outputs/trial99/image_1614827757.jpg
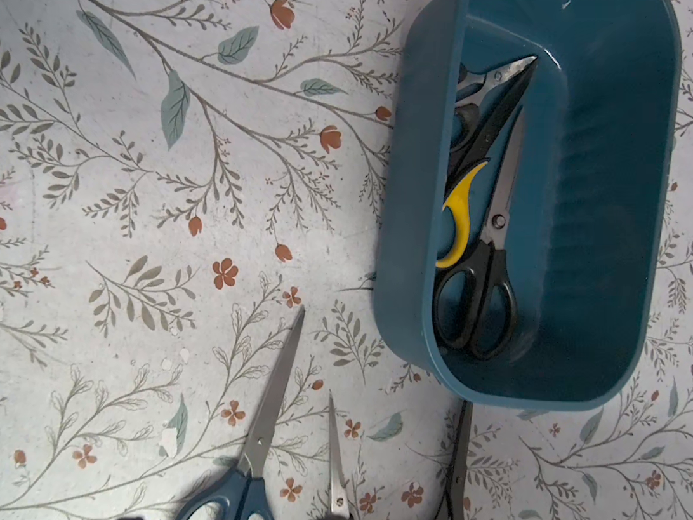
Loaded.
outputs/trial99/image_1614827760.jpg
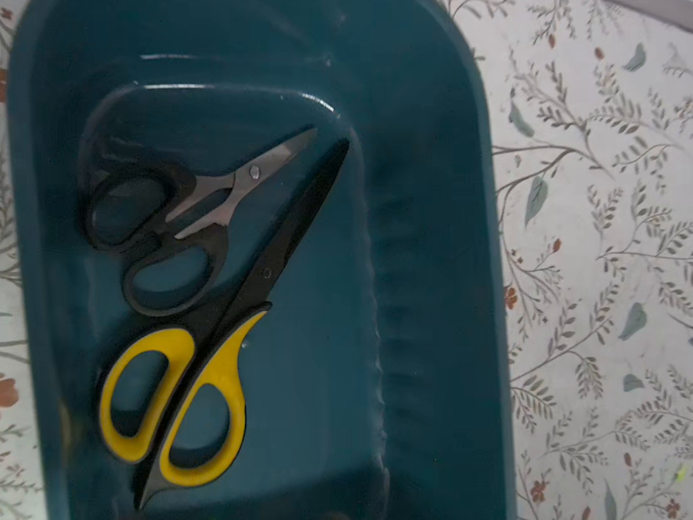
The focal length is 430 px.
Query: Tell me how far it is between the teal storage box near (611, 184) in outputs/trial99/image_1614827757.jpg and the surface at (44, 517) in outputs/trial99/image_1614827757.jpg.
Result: I'd say 0.392 metres.
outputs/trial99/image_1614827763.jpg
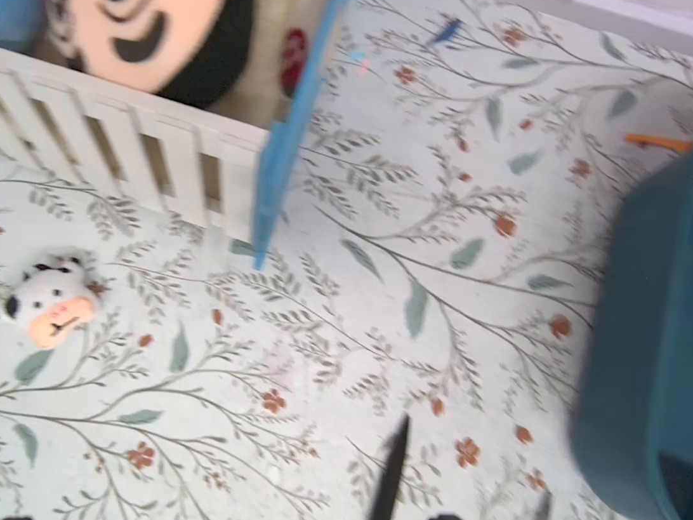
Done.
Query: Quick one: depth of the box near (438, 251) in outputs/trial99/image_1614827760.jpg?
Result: Looks like 0.199 metres.
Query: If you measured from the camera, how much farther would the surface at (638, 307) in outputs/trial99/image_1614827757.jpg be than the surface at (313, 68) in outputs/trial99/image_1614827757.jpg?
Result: That's about 0.042 metres.
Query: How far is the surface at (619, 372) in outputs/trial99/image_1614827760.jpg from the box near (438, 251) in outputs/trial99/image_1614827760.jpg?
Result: I'd say 0.173 metres.
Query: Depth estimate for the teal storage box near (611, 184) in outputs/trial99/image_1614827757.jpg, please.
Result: Roughly 0.332 metres from the viewpoint.
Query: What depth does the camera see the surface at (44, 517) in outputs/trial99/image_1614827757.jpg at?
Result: It's 0.182 metres away.
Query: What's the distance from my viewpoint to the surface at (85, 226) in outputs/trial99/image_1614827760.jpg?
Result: Approximately 0.148 metres.
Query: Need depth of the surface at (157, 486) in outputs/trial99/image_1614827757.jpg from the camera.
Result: The depth is 0.210 metres.
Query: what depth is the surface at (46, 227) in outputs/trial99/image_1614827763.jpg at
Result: Around 0.250 metres.
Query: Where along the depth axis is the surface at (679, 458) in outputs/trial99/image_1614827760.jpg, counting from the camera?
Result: 0.327 metres or so.
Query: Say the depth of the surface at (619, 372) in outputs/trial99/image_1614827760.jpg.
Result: Estimated at 0.300 metres.
